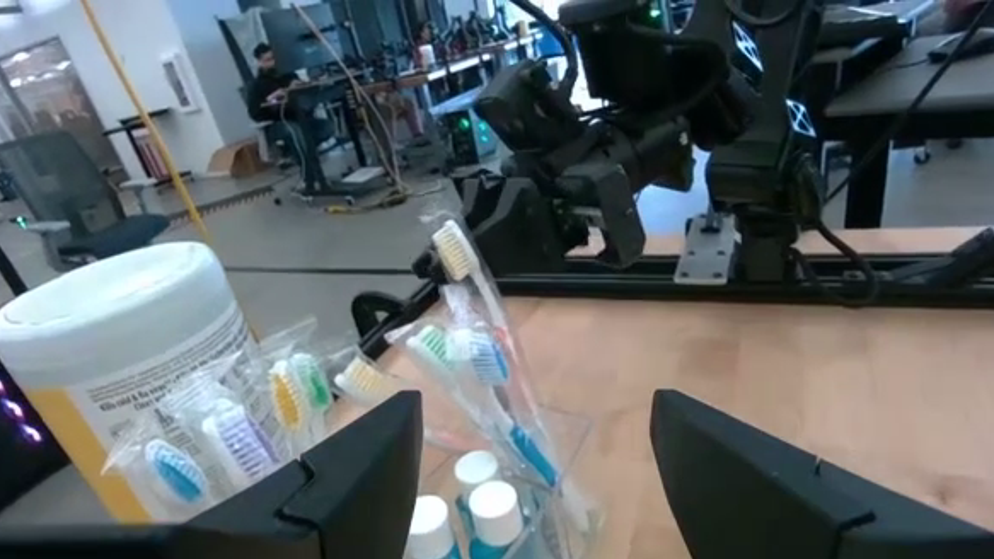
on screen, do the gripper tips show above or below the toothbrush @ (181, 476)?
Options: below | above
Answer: above
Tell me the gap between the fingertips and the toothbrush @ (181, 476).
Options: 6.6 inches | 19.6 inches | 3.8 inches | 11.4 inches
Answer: 6.6 inches
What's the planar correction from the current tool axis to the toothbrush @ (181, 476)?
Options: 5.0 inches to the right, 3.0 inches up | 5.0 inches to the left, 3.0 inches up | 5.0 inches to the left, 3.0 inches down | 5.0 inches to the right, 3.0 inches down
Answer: 5.0 inches to the left, 3.0 inches down
